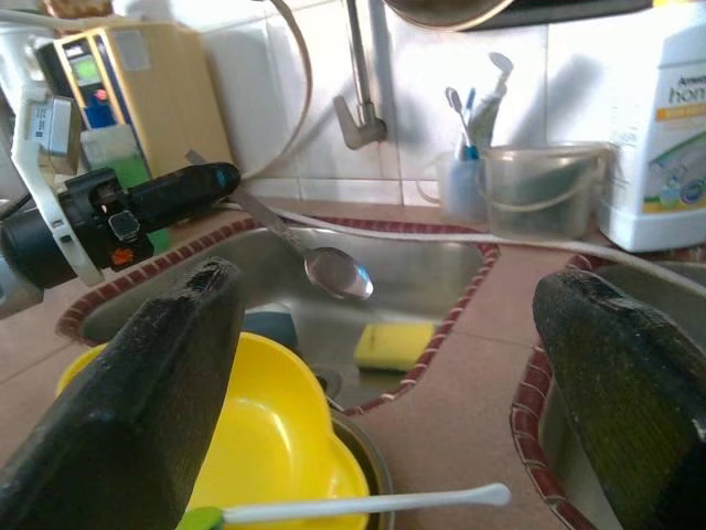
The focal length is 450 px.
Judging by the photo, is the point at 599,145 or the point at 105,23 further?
the point at 105,23

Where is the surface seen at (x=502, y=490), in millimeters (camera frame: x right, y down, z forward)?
(51, 78, 149)

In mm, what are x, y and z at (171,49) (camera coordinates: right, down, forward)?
(-269, -311, 648)

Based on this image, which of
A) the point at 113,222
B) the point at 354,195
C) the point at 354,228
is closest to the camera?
the point at 113,222

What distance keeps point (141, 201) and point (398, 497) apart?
0.786 ft

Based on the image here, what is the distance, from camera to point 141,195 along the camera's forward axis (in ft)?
0.959

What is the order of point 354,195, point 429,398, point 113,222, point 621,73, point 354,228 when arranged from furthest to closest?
point 354,195, point 354,228, point 621,73, point 429,398, point 113,222

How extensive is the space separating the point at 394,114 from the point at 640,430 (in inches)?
22.71

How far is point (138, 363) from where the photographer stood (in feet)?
0.198

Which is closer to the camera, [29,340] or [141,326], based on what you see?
[141,326]

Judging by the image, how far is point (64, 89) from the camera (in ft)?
2.244

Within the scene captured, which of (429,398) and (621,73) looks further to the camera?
(621,73)

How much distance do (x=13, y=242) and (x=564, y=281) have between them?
29.0 centimetres

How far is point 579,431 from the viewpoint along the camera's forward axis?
8.1 cm

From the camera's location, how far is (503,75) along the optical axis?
0.430 metres

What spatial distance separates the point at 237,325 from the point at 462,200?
46.3 cm

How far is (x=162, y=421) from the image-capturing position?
60 mm

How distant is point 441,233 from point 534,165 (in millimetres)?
150

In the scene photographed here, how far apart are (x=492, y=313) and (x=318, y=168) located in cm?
42.5

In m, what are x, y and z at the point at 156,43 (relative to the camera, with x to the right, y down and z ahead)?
(-0.282, -0.308, 0.626)

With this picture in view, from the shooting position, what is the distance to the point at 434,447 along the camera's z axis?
0.252 m

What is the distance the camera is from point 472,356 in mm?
320

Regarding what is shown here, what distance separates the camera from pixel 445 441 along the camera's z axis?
10.04 inches
